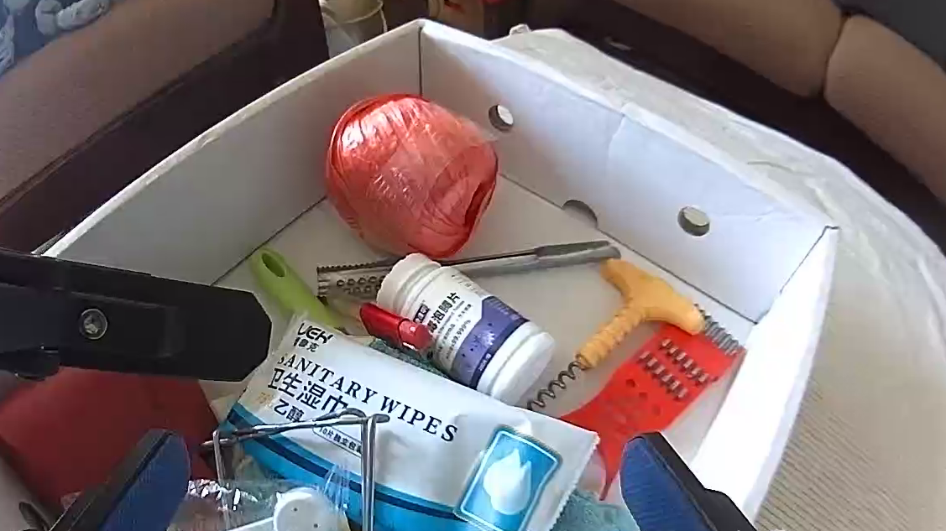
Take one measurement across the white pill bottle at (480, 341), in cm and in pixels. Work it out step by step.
True size: about 9.7 cm
Opposite edges: (385, 277), (537, 380)
Size in the image = sqrt((537 - 385)^2 + (380 - 277)^2) = 184 px
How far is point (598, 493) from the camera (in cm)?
23.1
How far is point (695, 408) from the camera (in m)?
0.256
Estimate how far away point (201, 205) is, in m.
0.283
